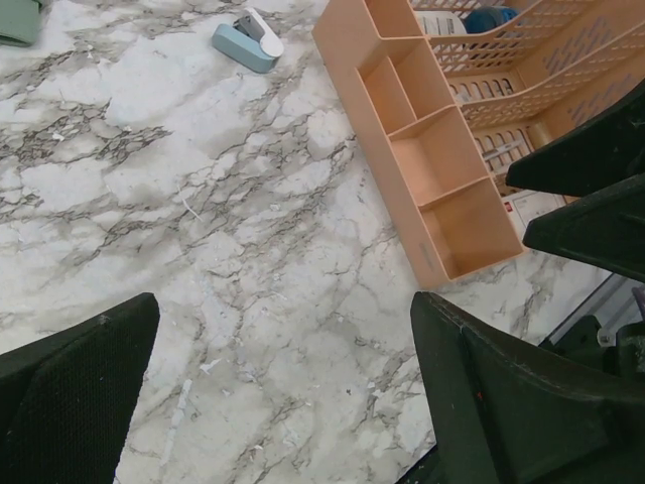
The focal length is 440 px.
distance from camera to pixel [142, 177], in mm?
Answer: The depth is 369 mm.
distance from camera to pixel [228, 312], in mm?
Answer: The depth is 369 mm.
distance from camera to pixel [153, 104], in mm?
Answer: The depth is 394 mm.
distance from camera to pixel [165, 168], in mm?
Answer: The depth is 381 mm.
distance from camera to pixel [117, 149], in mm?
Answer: The depth is 366 mm.
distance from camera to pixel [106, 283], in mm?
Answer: The depth is 332 mm.
